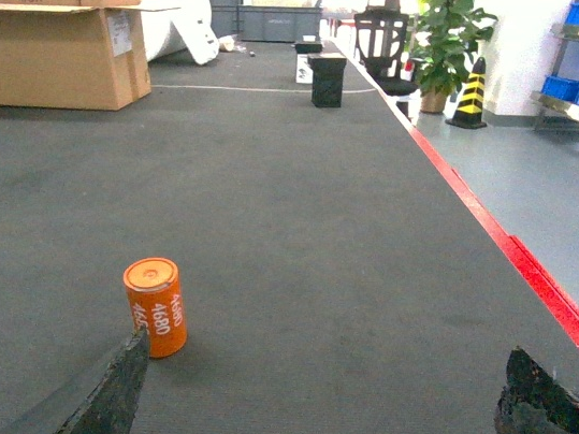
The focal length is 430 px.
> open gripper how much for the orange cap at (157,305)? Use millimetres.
The orange cap at (157,305): about 43mm.
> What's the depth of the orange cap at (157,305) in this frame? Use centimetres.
The camera is 36.1cm from the orange cap at (157,305).
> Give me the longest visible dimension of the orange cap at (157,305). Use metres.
close to 0.091m
